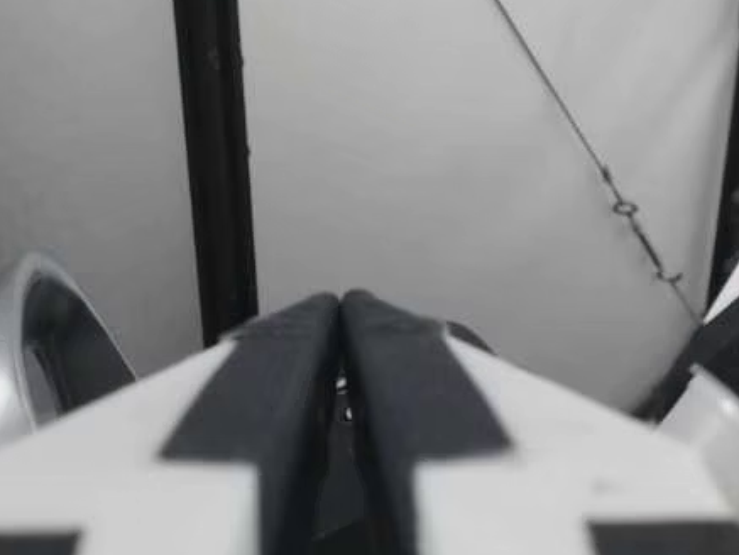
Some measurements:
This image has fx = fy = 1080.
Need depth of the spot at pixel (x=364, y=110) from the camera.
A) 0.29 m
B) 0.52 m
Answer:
B
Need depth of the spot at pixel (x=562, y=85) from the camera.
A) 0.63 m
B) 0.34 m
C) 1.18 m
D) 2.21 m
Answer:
A
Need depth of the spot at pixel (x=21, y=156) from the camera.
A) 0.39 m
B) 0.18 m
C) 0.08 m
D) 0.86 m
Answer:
A
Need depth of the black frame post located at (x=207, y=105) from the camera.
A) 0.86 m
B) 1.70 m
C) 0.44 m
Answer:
C
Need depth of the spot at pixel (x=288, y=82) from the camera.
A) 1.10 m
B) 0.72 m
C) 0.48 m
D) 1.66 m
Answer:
C
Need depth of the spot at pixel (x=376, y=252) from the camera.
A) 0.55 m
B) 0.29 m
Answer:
A
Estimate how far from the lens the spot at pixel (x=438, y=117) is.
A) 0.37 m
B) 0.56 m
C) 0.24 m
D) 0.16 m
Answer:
B
